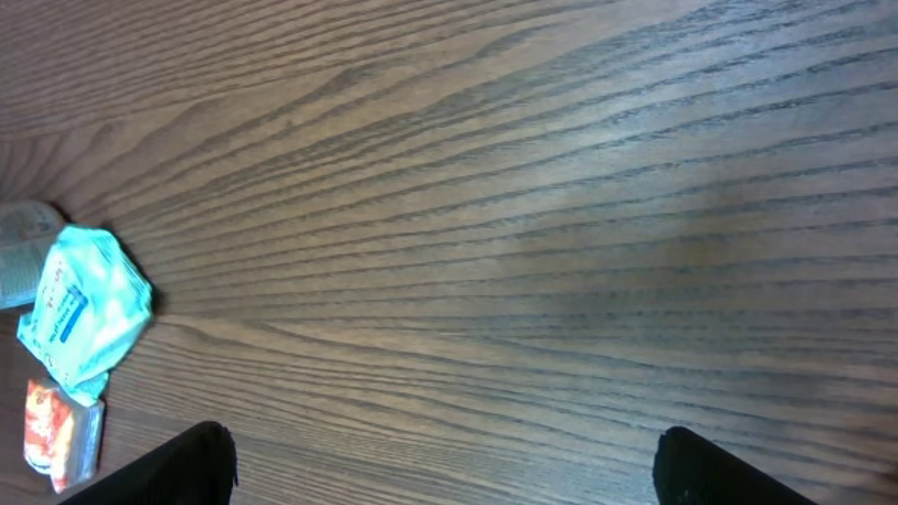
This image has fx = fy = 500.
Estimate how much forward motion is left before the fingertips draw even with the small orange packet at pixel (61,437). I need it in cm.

18.9

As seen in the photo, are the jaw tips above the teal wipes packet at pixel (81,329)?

no

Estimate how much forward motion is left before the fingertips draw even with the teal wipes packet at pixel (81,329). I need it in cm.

19.1

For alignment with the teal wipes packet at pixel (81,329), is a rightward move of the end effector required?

no

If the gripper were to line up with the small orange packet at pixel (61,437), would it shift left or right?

left

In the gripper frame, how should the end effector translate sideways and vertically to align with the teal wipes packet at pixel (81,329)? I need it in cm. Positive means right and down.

(-23.2, 9.1)

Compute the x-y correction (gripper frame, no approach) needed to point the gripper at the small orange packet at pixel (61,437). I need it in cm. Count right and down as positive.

(-27.2, 17.9)

